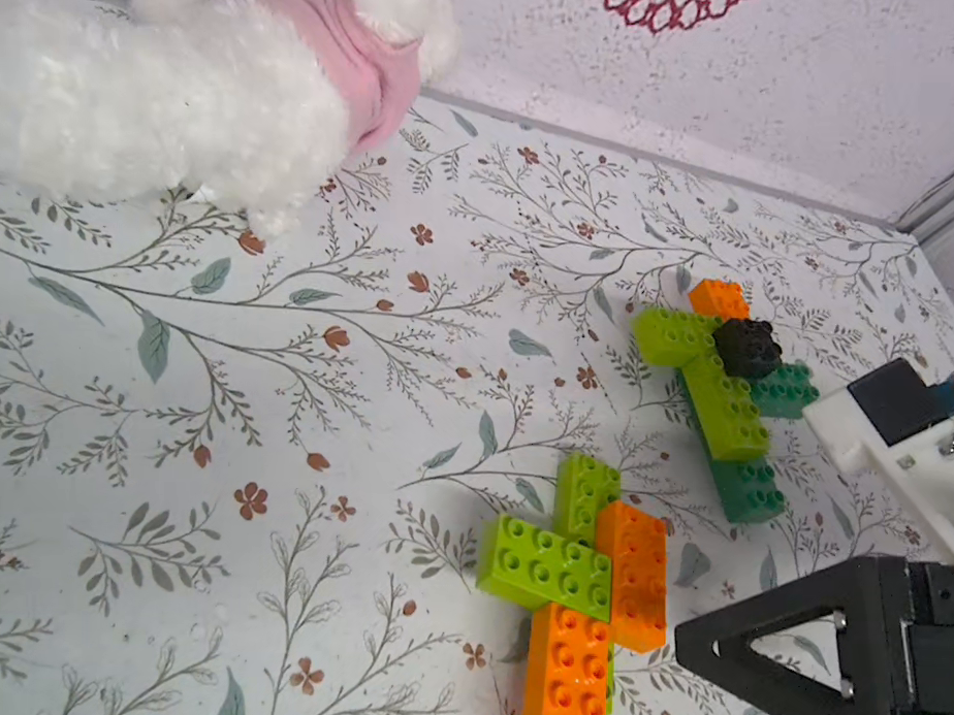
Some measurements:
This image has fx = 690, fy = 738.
Say the depth of the glossy orange brick located at (719, 296). Measure in meters. Return JSON. -> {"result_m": 0.503}
How long is the lime green brick located at (539, 566) in meters? Return JSON. -> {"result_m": 0.069}
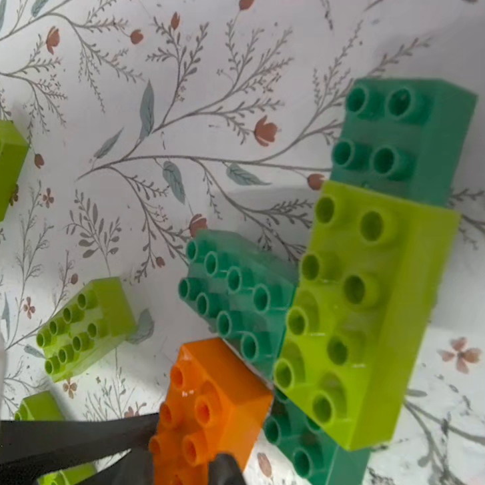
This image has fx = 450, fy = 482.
Say the depth of the lime green brick located at (374, 258). Measure in meters. Return JSON. -> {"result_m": 0.117}
